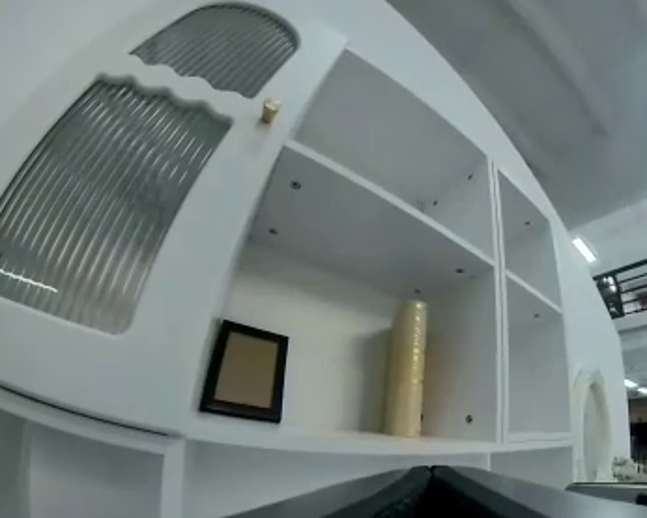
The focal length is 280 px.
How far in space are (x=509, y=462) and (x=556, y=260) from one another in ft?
1.856

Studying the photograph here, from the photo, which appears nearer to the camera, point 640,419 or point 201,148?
point 201,148

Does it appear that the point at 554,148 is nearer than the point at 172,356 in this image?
No

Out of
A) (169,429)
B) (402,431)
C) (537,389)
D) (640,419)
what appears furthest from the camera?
(640,419)

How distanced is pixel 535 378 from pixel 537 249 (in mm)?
380

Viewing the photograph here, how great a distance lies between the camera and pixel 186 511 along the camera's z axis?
32.3 centimetres

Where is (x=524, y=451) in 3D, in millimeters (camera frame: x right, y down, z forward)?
(459, 452, 446)

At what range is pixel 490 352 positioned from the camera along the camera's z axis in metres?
0.377

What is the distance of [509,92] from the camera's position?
8.934 feet

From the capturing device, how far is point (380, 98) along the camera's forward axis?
57.9 cm

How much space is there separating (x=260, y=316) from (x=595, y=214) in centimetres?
515.1

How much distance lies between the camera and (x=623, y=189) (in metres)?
2.721

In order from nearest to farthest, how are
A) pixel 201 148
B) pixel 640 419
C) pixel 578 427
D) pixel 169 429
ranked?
pixel 169 429 → pixel 201 148 → pixel 578 427 → pixel 640 419

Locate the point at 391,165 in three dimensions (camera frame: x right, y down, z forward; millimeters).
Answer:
(158, -238, 706)

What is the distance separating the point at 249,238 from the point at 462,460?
2.241ft

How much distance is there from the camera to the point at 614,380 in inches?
42.06

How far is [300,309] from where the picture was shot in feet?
1.755

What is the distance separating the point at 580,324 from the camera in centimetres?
103.4

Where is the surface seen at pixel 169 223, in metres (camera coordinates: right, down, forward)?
(-0.137, -0.035, 0.262)

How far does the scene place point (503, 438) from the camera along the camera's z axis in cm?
29.9

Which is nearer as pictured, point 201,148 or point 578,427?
point 201,148

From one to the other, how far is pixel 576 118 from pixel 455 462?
4.075m

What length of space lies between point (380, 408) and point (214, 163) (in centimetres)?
48.3
